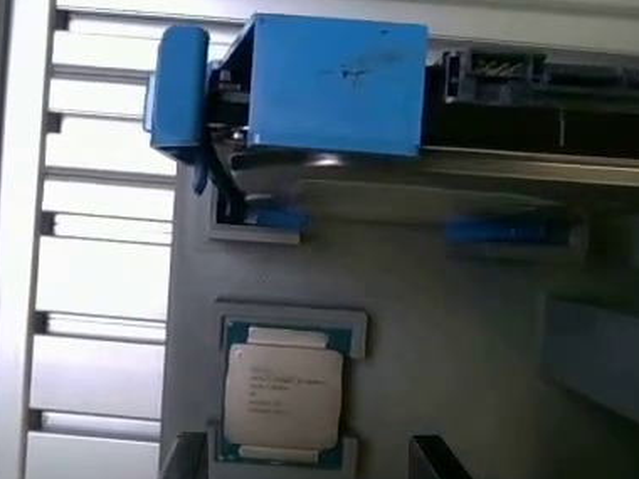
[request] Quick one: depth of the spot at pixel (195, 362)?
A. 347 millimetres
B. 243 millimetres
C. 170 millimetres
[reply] B. 243 millimetres
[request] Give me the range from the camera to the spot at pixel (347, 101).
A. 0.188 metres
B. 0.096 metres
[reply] B. 0.096 metres
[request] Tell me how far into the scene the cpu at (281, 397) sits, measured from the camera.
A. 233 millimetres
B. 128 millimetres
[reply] A. 233 millimetres
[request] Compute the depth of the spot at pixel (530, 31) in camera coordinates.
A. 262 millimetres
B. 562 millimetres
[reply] A. 262 millimetres
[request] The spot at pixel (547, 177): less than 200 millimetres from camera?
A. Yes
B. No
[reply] A. Yes
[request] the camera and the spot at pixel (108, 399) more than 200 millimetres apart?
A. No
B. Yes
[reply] B. Yes
